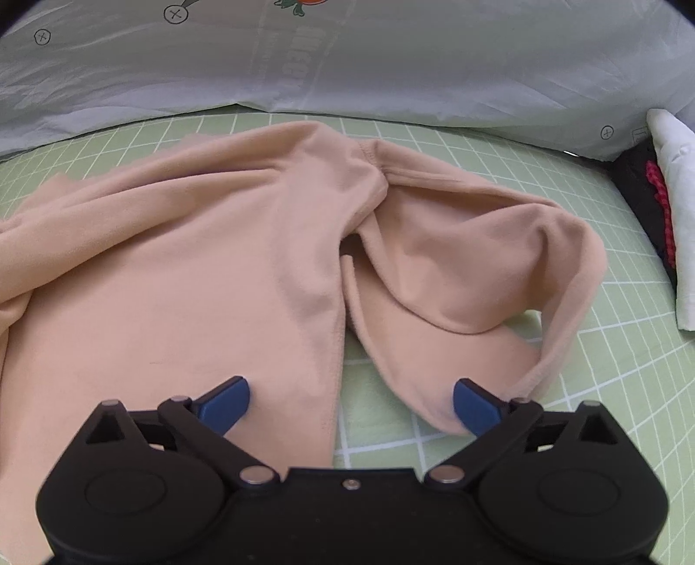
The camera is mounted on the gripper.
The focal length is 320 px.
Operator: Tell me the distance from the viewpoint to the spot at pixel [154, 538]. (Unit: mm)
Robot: 34 mm
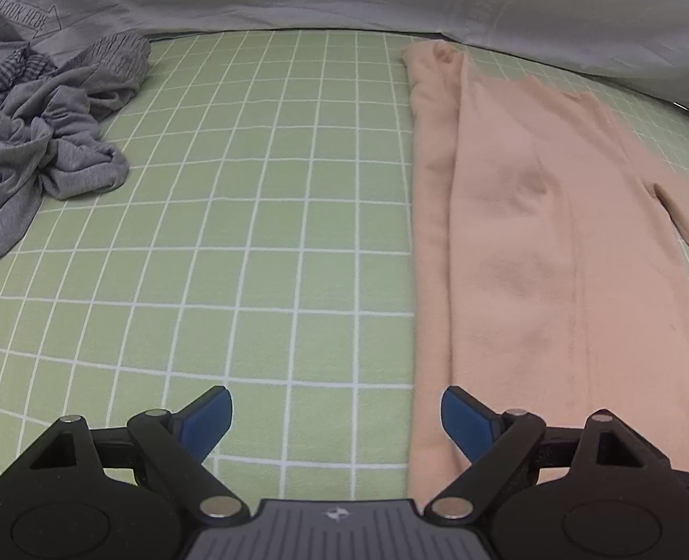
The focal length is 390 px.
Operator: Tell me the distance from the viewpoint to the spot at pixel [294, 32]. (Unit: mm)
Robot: 470 mm
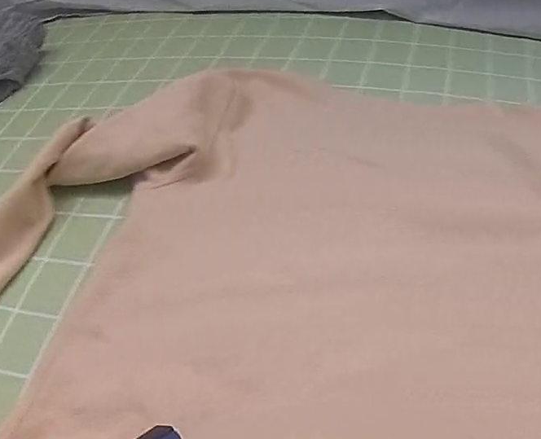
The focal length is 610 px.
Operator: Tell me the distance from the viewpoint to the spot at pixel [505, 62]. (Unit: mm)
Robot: 552 mm
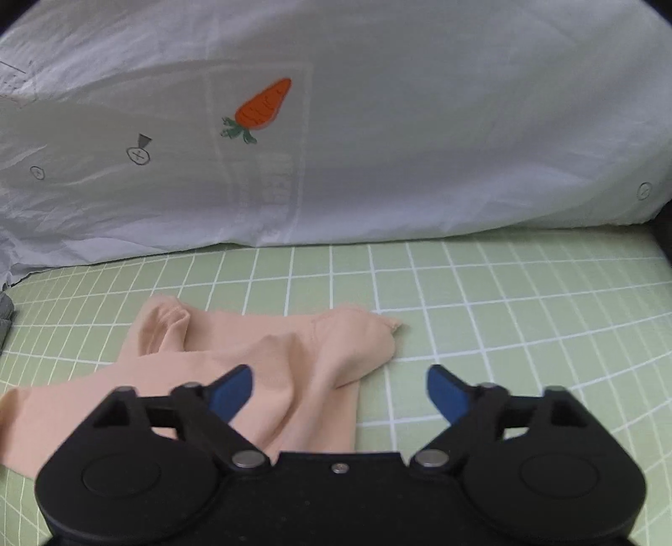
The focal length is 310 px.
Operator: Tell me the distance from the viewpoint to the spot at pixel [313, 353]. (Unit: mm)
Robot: 229 mm
